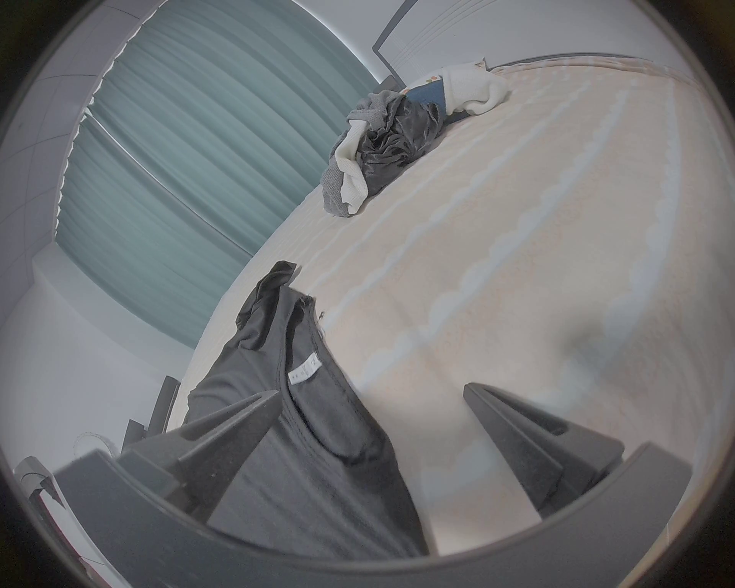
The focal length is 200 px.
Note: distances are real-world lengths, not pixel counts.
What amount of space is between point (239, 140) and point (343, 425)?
69.60 inches

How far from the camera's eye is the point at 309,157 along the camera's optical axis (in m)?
1.274

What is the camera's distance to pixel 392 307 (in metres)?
0.145

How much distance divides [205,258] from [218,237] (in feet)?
0.832

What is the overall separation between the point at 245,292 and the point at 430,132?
670 millimetres

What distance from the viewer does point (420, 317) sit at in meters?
0.123

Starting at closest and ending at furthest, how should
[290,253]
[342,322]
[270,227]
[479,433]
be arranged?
[479,433], [342,322], [290,253], [270,227]

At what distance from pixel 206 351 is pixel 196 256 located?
1348 mm

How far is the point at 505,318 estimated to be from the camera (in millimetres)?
87

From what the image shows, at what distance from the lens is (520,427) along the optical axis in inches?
1.88

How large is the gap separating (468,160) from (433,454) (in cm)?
27.0

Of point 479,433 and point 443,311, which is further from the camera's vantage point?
point 443,311

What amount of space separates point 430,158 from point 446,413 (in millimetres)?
325

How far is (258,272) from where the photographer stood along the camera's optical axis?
626mm

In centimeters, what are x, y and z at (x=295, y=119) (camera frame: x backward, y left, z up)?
(-108.4, 50.5, 124.3)

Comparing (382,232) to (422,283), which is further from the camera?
(382,232)

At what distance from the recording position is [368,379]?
12.2 cm

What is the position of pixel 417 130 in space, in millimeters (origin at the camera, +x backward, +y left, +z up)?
(-268, -85, 271)

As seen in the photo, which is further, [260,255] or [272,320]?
[260,255]

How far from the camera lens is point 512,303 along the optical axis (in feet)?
0.289

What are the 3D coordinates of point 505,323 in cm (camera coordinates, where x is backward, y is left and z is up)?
(-8.5, -6.9, -1.5)

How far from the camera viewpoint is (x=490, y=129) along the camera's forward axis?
0.199 metres

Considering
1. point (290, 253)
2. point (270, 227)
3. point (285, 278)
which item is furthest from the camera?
point (270, 227)
